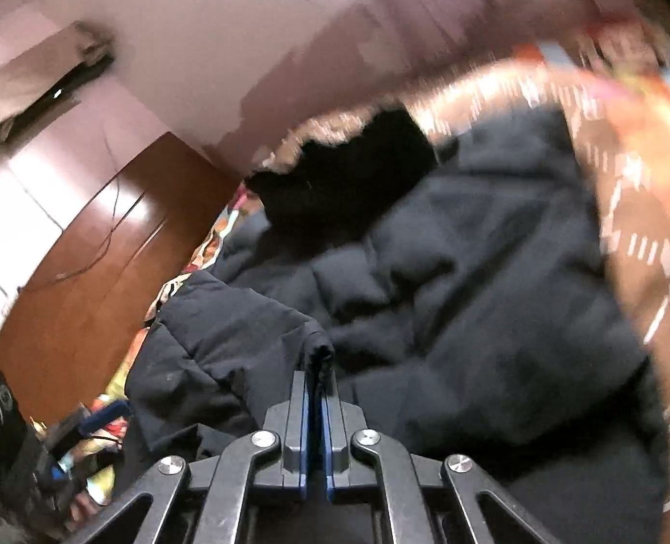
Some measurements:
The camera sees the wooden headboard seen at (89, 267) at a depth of 76.0 cm.
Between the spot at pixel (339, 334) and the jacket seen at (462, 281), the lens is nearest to the jacket seen at (462, 281).
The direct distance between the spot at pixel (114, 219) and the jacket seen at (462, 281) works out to 113.9 cm.
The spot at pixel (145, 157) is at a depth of 100.1 cm.
